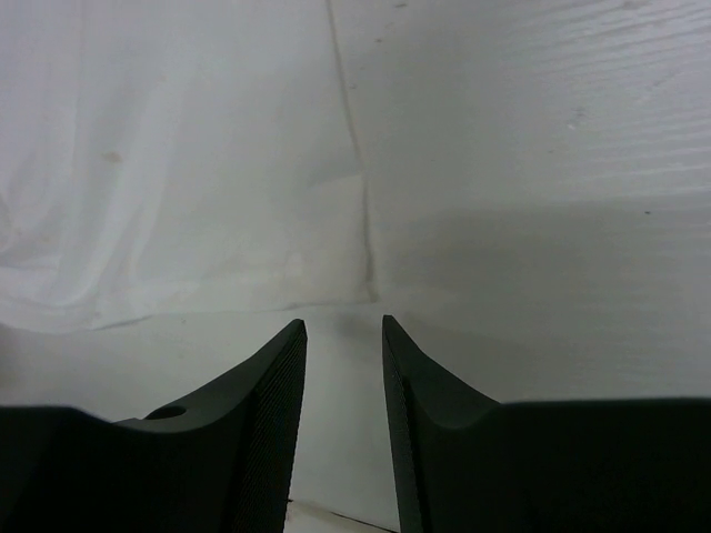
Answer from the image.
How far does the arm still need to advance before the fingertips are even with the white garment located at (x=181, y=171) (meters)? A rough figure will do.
Close to 0.08 metres.

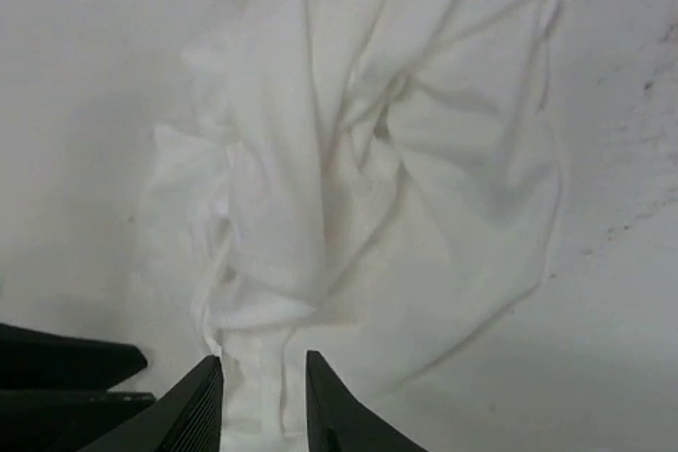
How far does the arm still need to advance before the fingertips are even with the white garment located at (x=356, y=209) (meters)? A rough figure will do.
Close to 0.09 metres.

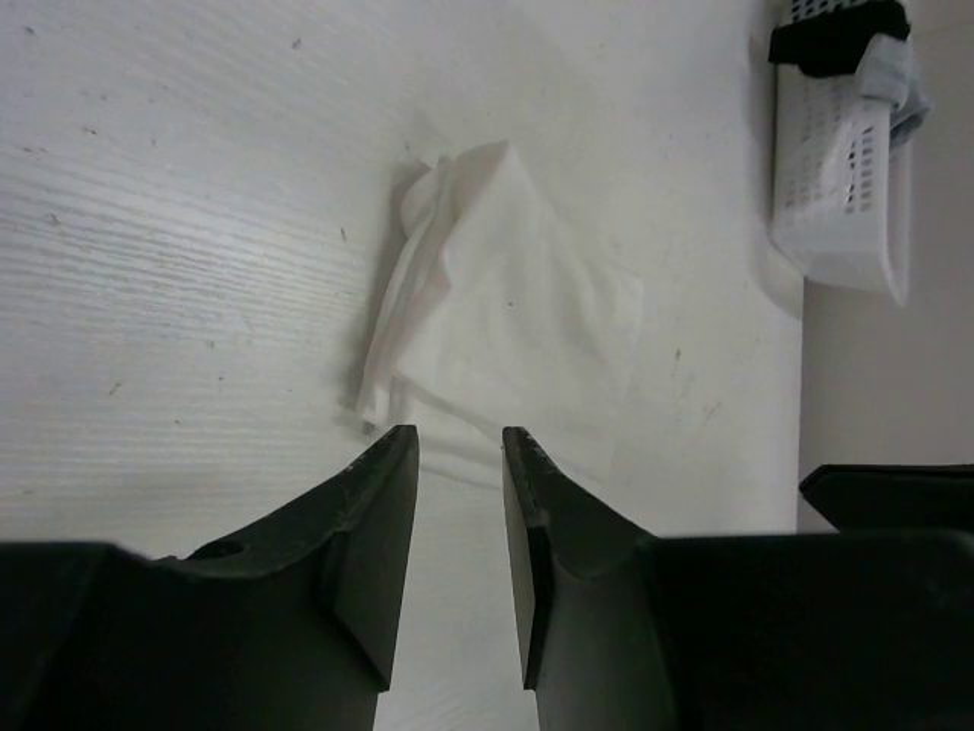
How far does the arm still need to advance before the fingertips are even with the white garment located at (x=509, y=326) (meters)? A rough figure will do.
Close to 0.09 metres.

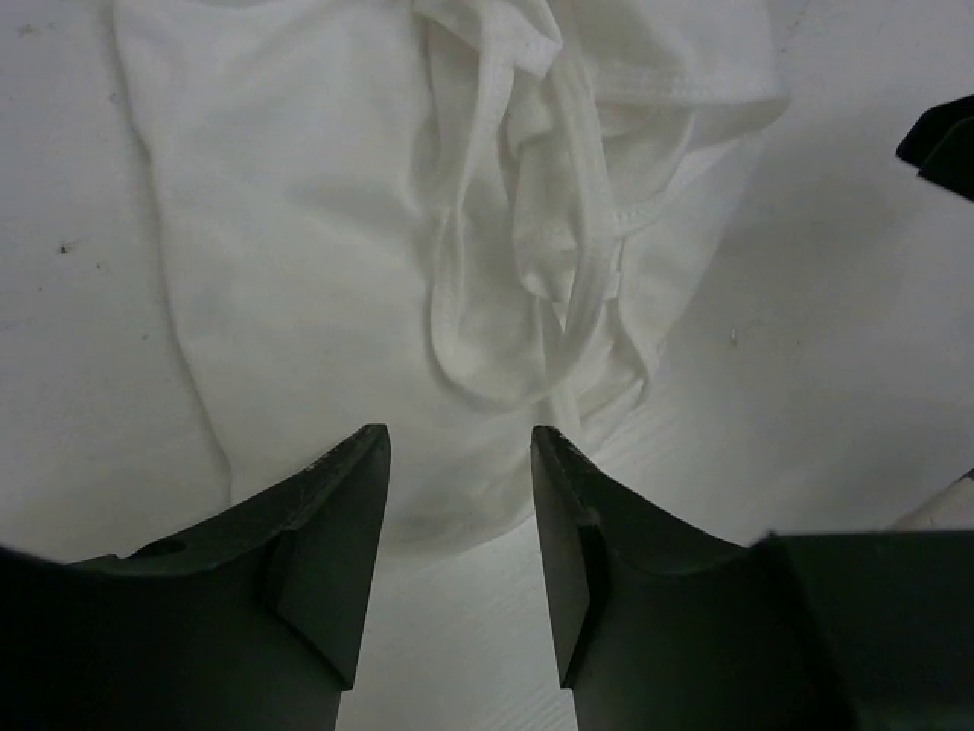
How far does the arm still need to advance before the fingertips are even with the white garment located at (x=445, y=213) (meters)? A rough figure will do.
Close to 0.06 metres.

